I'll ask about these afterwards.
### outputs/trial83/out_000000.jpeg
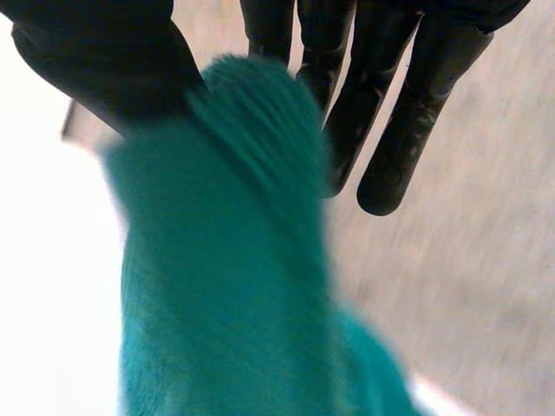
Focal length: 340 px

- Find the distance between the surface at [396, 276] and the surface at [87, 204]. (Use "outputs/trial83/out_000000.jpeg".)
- Roughly 49.8 centimeters
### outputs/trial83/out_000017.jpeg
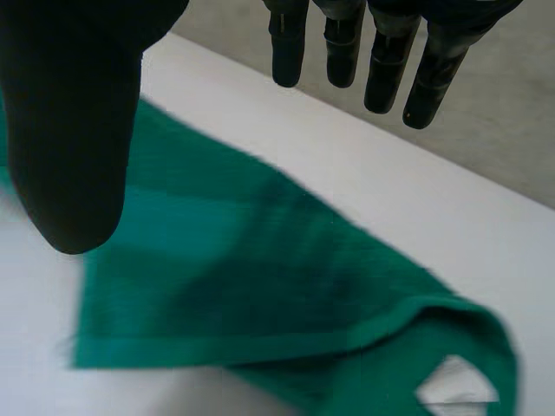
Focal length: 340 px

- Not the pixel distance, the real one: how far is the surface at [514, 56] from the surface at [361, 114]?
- Roughly 24.7 centimeters
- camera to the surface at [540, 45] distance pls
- Roughly 49.0 centimeters
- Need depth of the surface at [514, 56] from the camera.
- Roughly 50.9 centimeters
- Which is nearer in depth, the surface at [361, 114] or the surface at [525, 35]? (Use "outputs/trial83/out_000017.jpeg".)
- The surface at [525, 35]
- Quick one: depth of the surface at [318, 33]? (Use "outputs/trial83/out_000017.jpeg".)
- Roughly 63.4 centimeters
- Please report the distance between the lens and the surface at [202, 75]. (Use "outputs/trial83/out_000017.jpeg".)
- Roughly 59.6 centimeters
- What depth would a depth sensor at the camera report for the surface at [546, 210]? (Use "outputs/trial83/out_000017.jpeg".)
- Roughly 54.5 centimeters
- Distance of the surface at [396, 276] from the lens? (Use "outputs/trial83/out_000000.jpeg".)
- Roughly 52.3 centimeters
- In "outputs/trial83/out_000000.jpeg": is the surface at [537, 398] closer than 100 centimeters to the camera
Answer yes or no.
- Yes
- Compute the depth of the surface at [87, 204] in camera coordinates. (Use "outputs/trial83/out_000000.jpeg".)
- Roughly 54.5 centimeters
